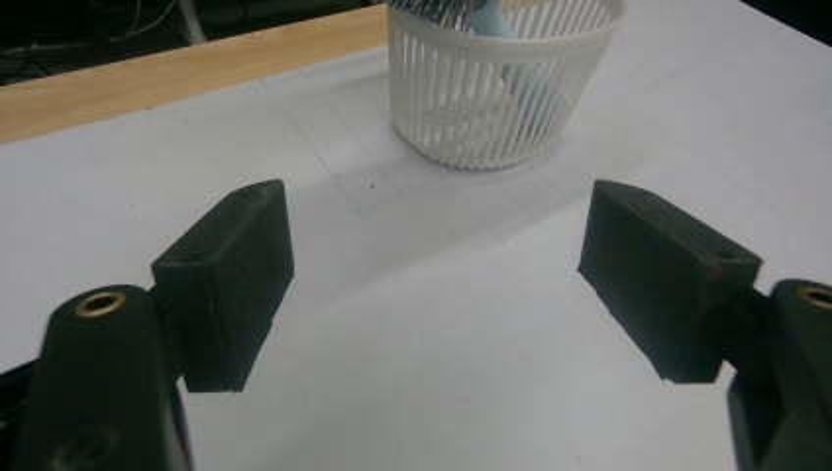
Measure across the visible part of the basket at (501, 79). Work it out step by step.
Real size ≈ 11.8 cm
Edge pixels: (389, 85), (585, 85)
Apparent size = 585 - 389 = 196 px
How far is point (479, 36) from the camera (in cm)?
20.0
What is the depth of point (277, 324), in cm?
20.3
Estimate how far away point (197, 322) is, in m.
0.07
